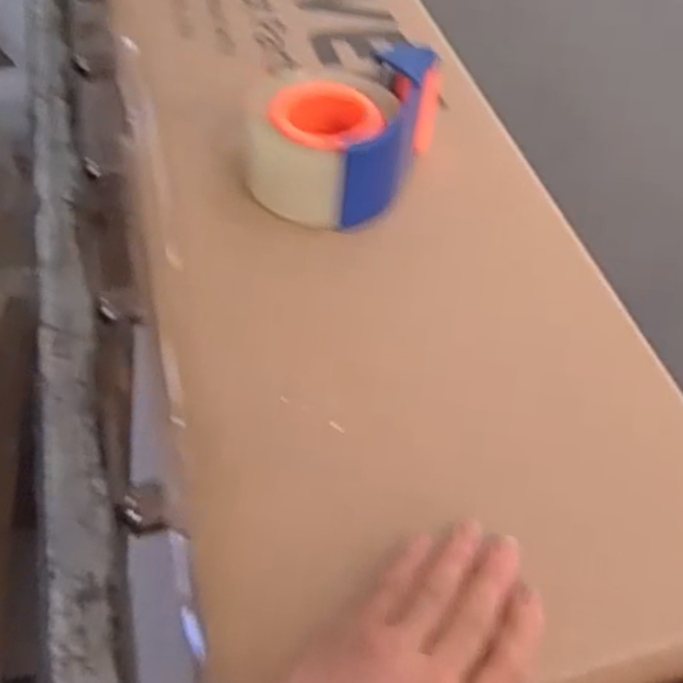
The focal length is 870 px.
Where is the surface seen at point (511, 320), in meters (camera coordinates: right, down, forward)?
(0.111, -0.015, 0.561)

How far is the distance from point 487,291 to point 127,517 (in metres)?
0.309

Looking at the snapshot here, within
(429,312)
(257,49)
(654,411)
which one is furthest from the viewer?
(257,49)

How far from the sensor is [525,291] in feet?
1.844

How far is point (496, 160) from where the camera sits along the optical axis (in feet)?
2.053

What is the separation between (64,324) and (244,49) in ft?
0.921

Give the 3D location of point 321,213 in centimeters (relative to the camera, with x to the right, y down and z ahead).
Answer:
(-1.3, -8.5, 55.9)

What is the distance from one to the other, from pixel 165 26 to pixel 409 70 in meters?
0.245

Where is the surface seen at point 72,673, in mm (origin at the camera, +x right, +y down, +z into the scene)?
(-165, 200, 575)

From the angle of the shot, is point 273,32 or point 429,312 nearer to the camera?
point 429,312

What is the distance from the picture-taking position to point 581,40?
1.030 meters

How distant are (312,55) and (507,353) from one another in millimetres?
328

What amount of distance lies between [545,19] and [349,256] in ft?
2.124

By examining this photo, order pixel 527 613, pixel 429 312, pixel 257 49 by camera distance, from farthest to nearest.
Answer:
pixel 257 49 → pixel 429 312 → pixel 527 613

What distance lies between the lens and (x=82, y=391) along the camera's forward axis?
71.0cm

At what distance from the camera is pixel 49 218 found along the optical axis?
2.711 feet

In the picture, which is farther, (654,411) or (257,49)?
(257,49)

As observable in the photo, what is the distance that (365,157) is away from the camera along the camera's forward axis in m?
0.540

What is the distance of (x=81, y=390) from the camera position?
2.331 feet

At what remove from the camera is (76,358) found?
2.401 ft

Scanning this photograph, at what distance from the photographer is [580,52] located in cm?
102.3

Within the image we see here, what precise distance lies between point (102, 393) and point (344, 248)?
0.261 metres
